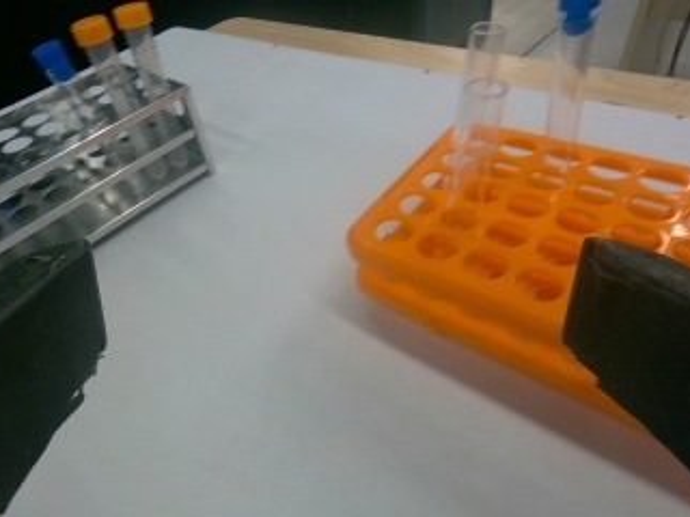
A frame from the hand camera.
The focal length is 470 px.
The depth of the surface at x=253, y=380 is 230 mm.
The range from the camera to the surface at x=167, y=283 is 282 mm.
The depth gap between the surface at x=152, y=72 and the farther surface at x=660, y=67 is 1062 mm.
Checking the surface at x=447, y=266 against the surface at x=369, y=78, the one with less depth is the surface at x=447, y=266.
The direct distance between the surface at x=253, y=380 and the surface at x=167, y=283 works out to 95 mm.
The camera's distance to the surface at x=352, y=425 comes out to 210 mm.
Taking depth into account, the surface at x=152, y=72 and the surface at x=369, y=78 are 219 mm apart.
